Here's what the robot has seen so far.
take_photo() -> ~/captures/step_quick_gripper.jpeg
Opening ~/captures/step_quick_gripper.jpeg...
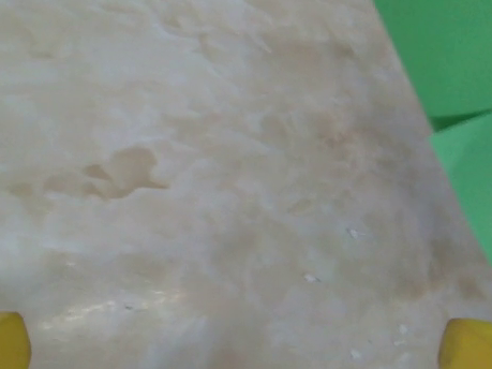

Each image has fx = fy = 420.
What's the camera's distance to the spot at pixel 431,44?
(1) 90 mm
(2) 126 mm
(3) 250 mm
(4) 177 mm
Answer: (3)
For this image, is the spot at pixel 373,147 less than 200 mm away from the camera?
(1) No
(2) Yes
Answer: (1)
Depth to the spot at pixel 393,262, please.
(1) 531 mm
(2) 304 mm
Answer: (2)
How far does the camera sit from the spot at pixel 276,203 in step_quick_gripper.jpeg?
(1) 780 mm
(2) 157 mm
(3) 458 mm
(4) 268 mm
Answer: (4)
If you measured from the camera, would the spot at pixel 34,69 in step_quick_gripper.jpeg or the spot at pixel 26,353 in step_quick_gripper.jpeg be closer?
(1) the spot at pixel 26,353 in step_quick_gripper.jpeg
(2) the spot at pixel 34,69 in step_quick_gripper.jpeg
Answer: (1)
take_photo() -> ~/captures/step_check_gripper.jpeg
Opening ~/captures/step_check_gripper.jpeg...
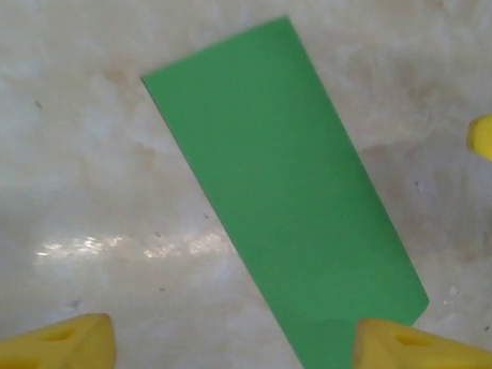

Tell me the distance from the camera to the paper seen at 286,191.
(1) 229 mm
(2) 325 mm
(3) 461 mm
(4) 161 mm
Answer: (1)
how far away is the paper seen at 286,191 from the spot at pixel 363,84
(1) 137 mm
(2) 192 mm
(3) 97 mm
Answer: (3)
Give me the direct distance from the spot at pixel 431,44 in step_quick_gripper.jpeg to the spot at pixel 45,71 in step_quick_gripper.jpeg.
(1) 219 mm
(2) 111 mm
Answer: (1)
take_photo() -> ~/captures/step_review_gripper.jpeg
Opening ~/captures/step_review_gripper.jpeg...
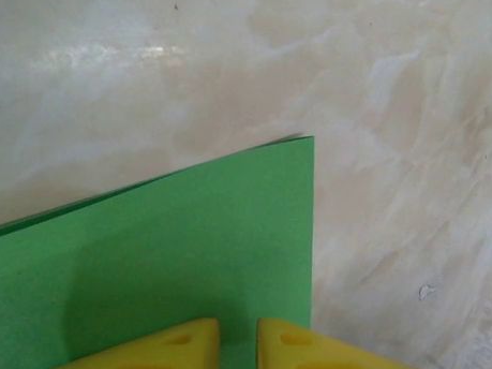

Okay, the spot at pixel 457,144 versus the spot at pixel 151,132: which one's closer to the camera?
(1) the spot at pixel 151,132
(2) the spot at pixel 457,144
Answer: (1)
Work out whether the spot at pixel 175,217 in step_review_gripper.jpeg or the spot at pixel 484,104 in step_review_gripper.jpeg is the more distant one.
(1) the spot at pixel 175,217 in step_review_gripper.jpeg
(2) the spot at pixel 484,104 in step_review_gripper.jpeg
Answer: (2)
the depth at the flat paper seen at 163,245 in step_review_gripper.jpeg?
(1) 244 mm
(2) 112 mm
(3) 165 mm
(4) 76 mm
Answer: (4)
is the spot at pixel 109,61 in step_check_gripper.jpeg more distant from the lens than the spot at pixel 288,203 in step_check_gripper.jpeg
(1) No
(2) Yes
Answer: (1)
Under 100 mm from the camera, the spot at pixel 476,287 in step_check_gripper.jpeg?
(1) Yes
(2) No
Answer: (2)
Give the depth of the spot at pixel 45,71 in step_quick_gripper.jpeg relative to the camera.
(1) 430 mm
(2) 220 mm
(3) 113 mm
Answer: (2)
